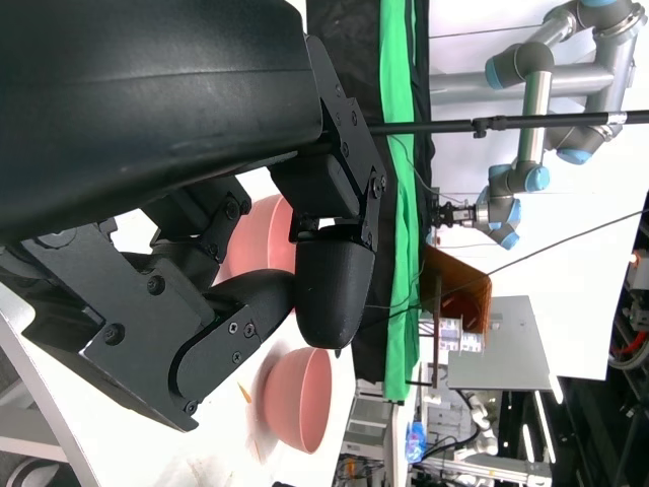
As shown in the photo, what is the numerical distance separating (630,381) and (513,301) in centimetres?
340.3

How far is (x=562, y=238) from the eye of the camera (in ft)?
6.80

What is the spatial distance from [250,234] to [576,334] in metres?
2.62

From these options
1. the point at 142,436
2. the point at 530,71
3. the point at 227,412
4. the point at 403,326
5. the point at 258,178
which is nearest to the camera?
the point at 142,436

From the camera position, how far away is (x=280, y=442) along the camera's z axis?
50.1 centimetres

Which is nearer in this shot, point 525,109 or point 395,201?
point 395,201

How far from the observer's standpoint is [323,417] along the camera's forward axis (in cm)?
54.4

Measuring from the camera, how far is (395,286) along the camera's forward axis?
3.316 ft

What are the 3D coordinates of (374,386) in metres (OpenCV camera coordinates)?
(0.131, 0.418, 1.177)

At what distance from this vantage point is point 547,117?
76.0cm

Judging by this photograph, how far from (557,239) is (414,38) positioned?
1483 mm

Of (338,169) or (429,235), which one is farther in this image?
(429,235)

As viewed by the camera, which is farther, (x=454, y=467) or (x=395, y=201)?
(x=454, y=467)

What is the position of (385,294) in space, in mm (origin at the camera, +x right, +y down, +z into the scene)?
(142, 130, 1025)

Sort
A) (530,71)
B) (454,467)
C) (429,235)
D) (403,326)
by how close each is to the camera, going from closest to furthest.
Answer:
(403,326)
(530,71)
(429,235)
(454,467)

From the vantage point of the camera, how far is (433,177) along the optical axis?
2091 millimetres

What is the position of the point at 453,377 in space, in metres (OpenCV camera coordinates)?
(0.478, 0.519, 1.547)

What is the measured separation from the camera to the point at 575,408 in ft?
16.09

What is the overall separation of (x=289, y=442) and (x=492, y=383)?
1257mm

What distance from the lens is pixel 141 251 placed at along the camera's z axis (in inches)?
10.75

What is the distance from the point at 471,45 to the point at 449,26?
0.13m

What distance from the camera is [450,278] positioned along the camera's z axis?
126.0cm

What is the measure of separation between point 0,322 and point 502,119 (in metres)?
0.83
